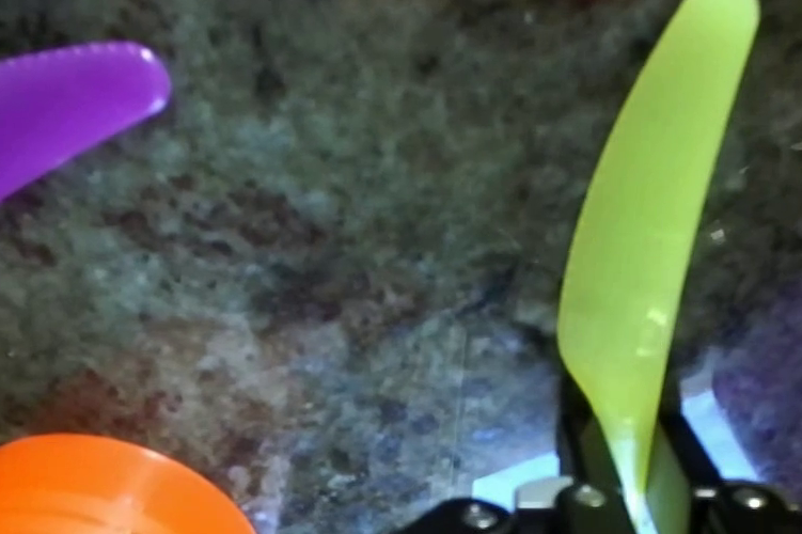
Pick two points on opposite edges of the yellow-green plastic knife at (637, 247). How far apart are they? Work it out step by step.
True size ≈ 2.2 cm
Edges: (574, 233), (689, 260)
Size in pixels = √((689 - 574)² + (260 - 233)²) = 118 px
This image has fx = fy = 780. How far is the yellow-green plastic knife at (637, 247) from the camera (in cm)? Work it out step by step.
Depth = focal length × true size / size in pixels = 780 × 2.2 / 118 = 14.5 cm
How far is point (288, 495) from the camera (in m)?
0.186
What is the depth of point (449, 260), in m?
0.151
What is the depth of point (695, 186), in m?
0.139
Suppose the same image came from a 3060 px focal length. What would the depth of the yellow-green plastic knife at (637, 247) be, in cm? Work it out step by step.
Depth = focal length × true size / size in pixels = 3060 × 2.2 / 118 = 57.1 cm
